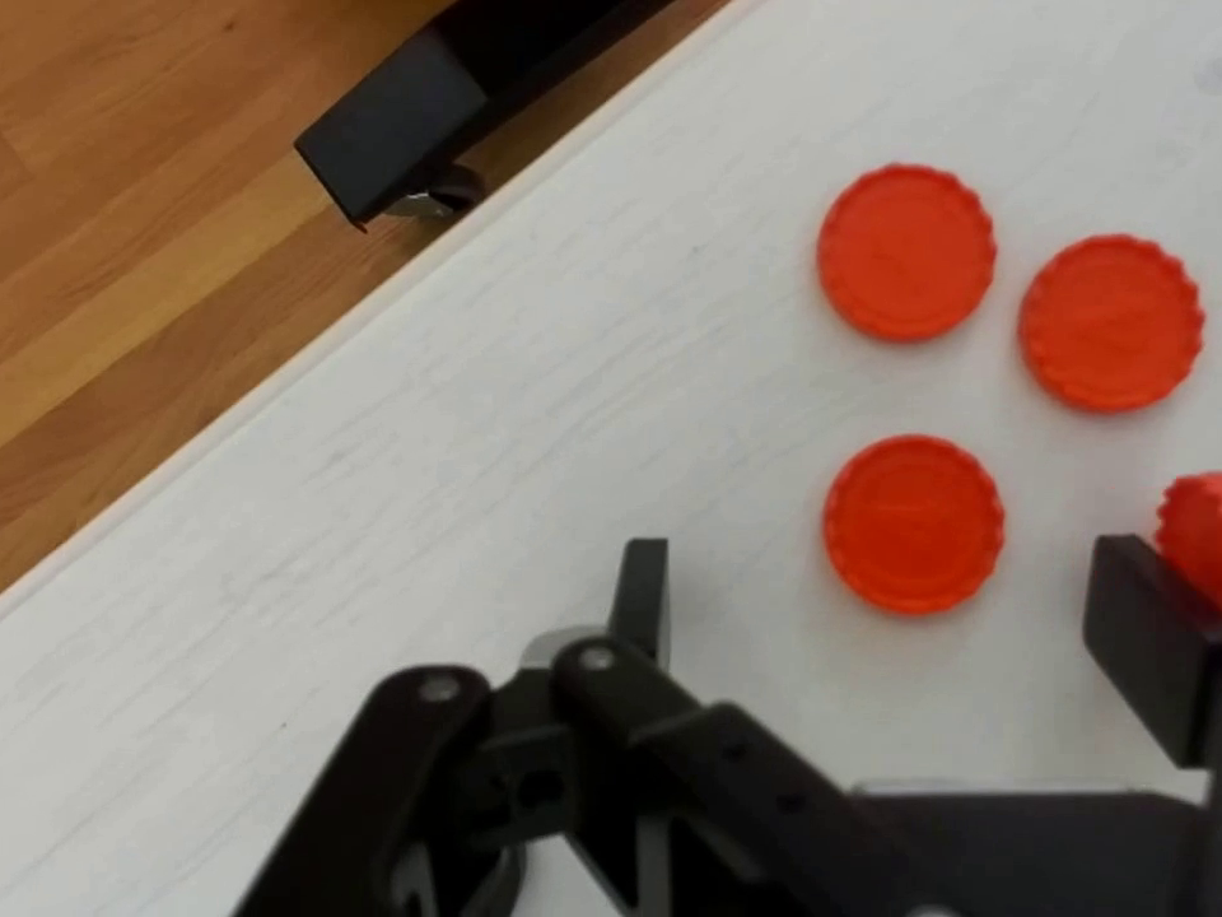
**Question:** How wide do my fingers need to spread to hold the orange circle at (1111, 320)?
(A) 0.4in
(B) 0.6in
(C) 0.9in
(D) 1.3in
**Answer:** (D) 1.3in

